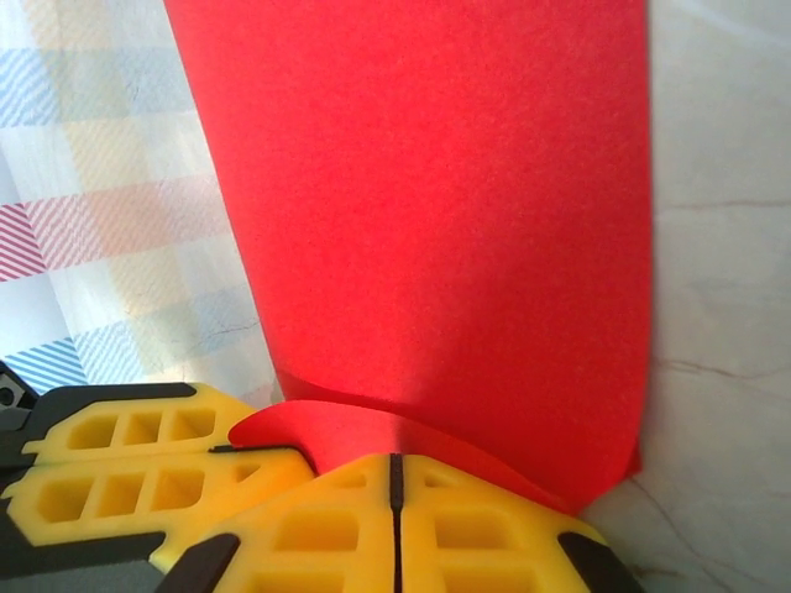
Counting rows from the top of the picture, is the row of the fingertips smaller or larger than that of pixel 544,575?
Smaller
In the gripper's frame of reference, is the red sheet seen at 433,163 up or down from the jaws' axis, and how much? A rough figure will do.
Up by 6 centimetres
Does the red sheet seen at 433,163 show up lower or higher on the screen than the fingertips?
Higher
